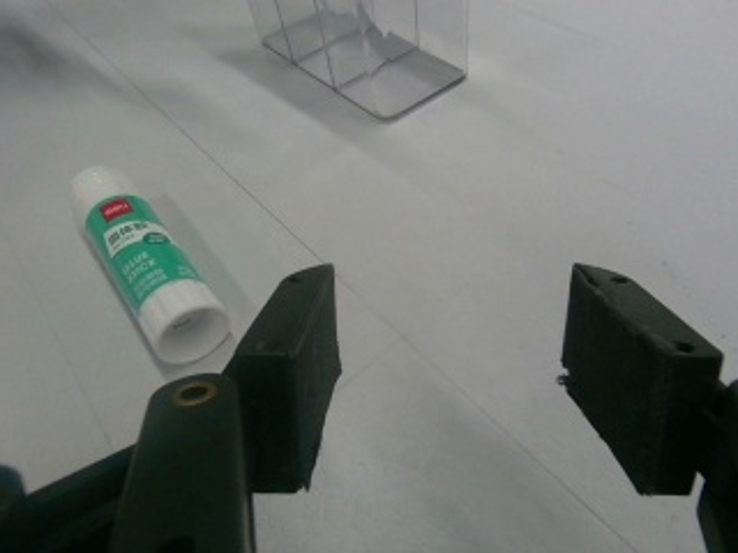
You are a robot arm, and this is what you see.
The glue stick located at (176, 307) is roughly 2.3 centimeters across.
